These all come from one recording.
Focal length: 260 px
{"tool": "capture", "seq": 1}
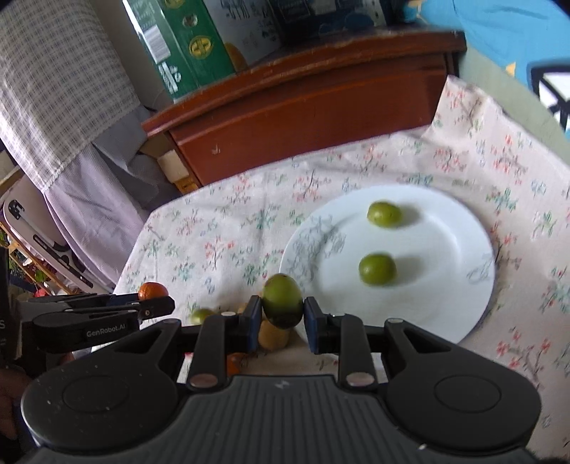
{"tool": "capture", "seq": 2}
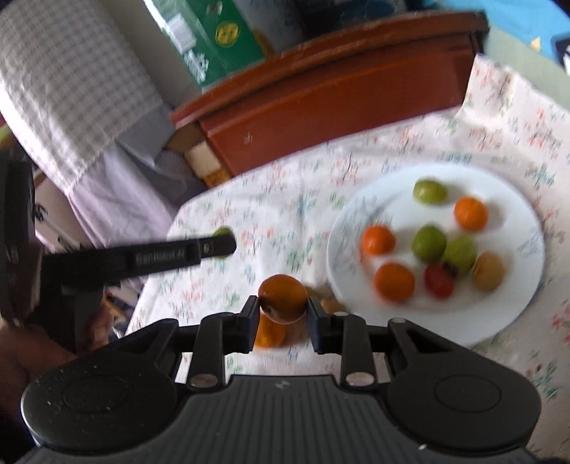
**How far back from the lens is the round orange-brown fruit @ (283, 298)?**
I'd say 139 millimetres.

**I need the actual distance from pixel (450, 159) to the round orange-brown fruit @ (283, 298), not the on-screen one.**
Close to 262 millimetres.

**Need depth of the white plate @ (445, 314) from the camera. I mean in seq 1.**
It's roughly 177 millimetres from the lens.

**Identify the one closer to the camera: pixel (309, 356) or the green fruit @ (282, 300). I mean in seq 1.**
The green fruit @ (282, 300) is the nearer one.

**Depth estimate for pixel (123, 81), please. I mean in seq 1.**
About 526 millimetres from the camera.

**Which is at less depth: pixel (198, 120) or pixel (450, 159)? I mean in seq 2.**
Pixel (450, 159) is closer.

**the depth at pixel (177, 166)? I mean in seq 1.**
Somewhere near 568 millimetres.

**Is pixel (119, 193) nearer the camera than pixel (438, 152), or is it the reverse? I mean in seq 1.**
That's pixel (438, 152).

